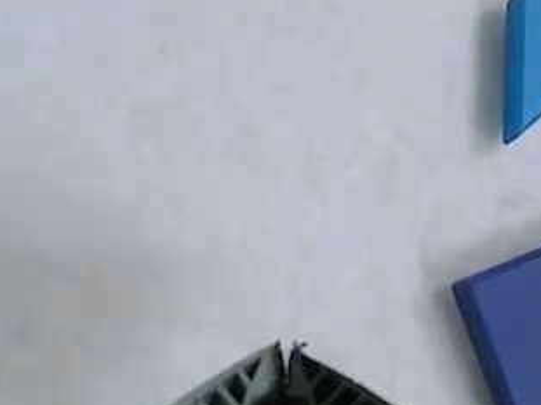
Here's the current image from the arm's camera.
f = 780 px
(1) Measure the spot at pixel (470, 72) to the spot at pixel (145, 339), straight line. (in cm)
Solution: Straight line: 9.1 centimetres.
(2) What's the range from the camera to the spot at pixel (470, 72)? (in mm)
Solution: Depth: 173 millimetres.
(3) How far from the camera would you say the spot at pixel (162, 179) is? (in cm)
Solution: 16.2 centimetres, roughly.
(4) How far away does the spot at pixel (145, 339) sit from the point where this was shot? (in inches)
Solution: The spot at pixel (145, 339) sits about 6.2 inches away.
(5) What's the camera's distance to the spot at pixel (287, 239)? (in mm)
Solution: Roughly 163 millimetres from the viewpoint.
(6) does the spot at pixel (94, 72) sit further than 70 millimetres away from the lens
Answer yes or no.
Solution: yes
